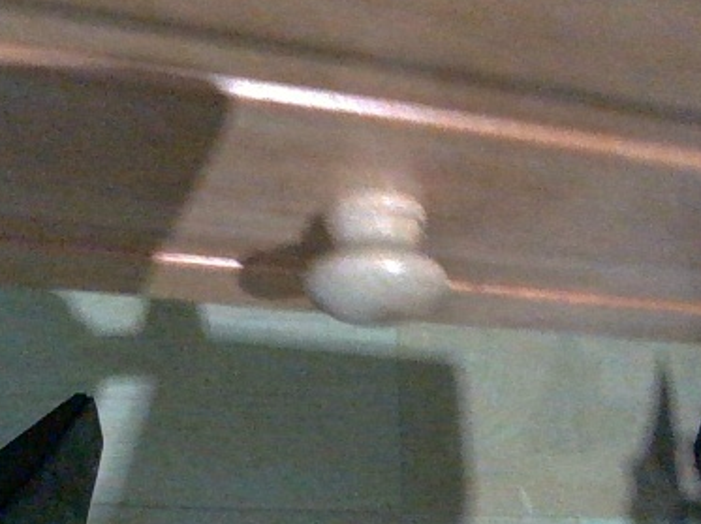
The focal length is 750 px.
* **depth to the spot at (467, 509):** 14.7 inches
* **the spot at (467, 502) → the spot at (61, 438) length:** 12.5 inches
* **larger camera distance the spot at (51, 466) or the spot at (545, 459):** the spot at (545, 459)
* **the spot at (61, 438)/the spot at (448, 359) closer to camera:** the spot at (61, 438)
* **the spot at (467, 502) distance from lens:** 14.8 inches
* **distance camera to the spot at (408, 406):** 15.1 inches
